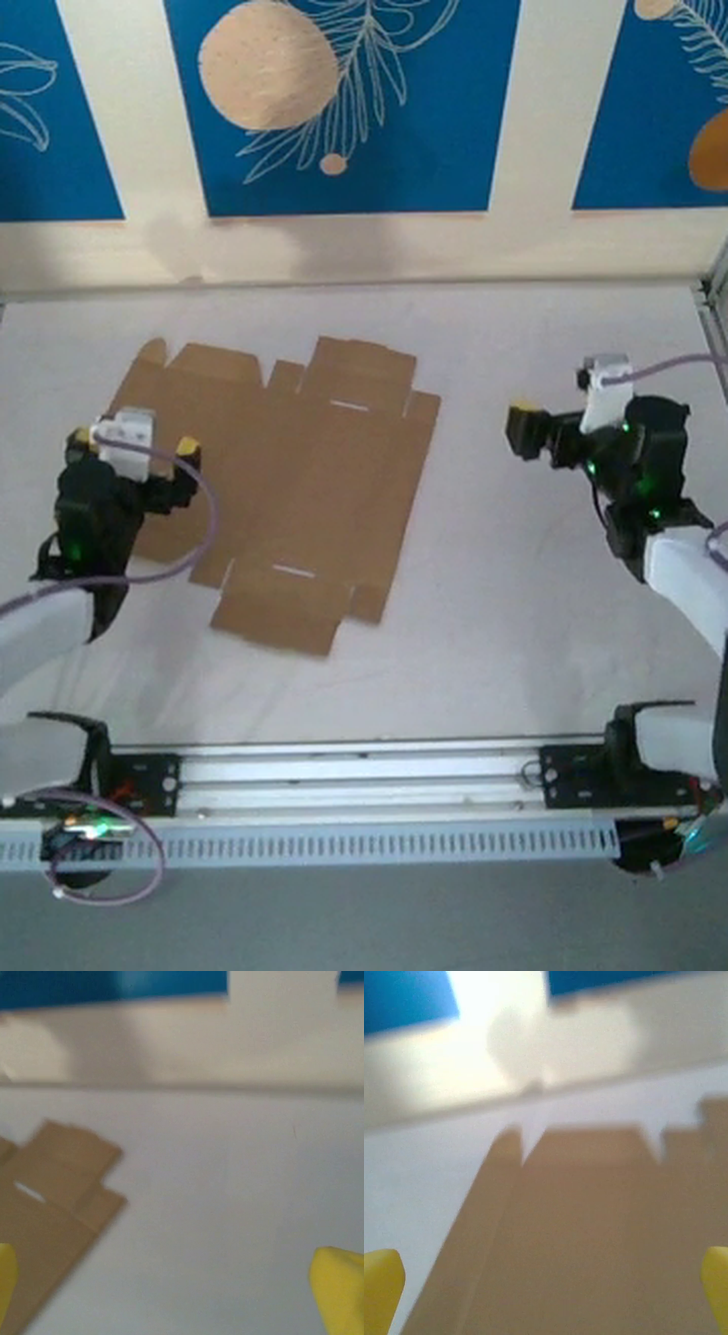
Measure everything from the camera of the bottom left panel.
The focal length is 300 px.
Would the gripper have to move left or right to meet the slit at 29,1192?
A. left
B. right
A
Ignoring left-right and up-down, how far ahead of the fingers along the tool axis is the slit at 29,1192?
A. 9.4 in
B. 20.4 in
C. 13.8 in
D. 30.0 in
A
